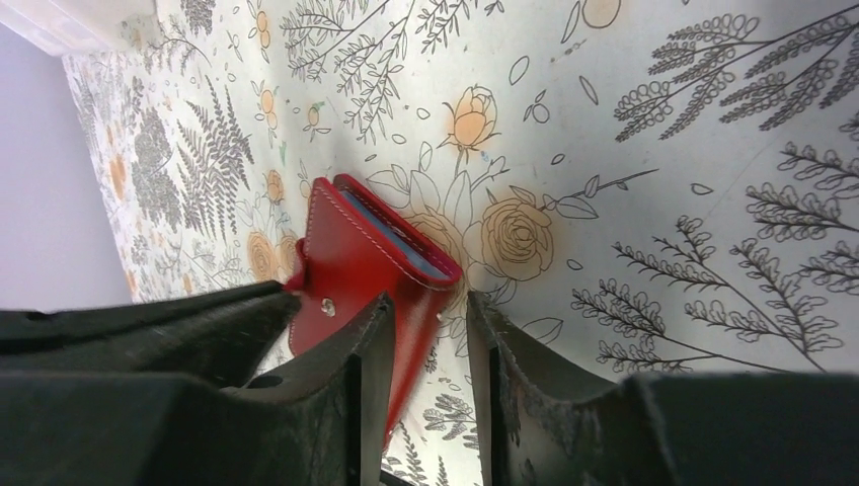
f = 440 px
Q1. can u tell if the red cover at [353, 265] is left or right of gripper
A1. left

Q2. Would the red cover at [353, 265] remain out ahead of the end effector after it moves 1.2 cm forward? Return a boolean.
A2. true

